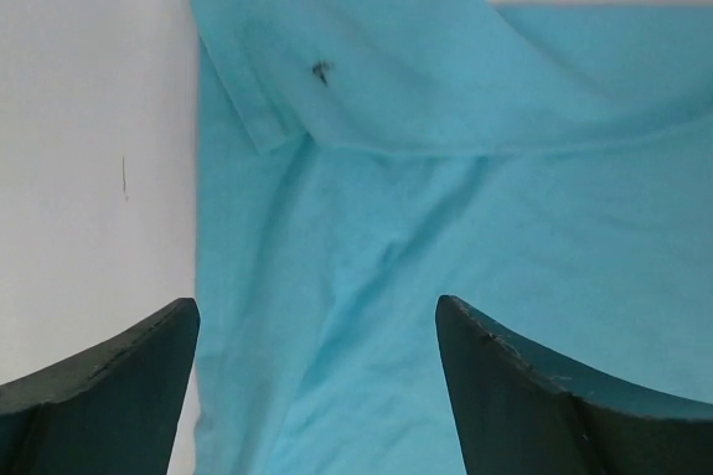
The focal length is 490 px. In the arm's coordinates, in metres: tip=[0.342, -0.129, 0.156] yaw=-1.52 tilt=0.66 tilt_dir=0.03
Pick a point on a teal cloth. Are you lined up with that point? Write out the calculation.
Teal cloth: at (408, 145)
Where the gripper would land if lowered vertically: (313, 231)
Gap right in the image ≈ 0.054 m
Gap up in the image ≈ 0.049 m
Image right, in the arm's axes = (cos(yaw), sin(yaw)) = (cos(-1.52), sin(-1.52)) = (0.051, -0.999)
Image up, in the arm's axes = (-sin(yaw), cos(yaw)) = (0.999, 0.051)
Move = gap right · image right + gap up · image up = 0.054 · (0.051, -0.999) + 0.049 · (0.999, 0.051) = (0.052, -0.051) m
New position = tip + move = (0.342, -0.129) + (0.052, -0.051) = (0.394, -0.180) m
Distance to move = √(0.052² + (-0.051)²) = 0.073 m
Lined up (within 0.02 m)? 0.073 ≥ 0.02, so no
